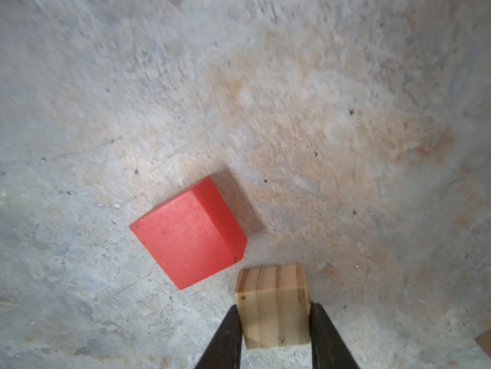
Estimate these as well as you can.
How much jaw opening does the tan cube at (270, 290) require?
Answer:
about 2.9 cm
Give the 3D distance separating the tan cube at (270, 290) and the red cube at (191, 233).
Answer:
about 3.7 cm
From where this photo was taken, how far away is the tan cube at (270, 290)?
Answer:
about 8.3 cm
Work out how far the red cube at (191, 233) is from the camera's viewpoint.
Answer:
about 7.4 cm
